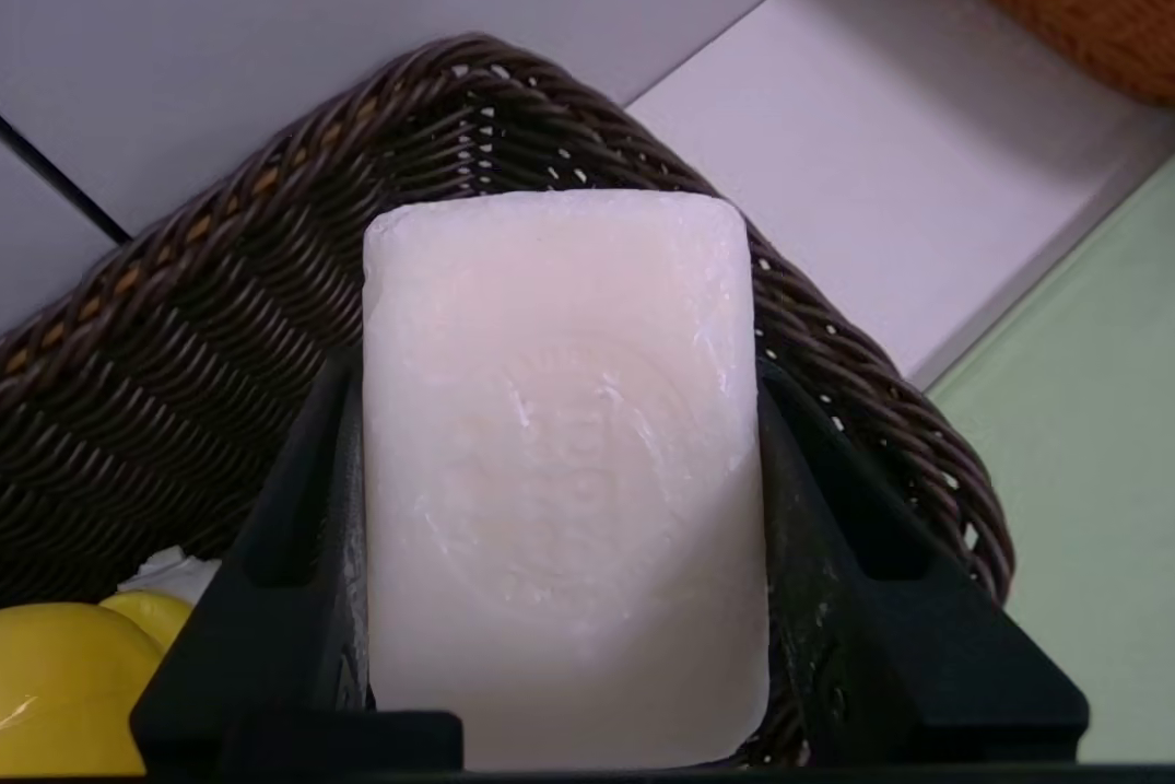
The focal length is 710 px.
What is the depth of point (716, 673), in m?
0.103
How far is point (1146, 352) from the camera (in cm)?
26.7
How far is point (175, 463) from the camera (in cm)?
22.3
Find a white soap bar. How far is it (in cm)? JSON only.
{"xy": [567, 514], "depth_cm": 10.4}
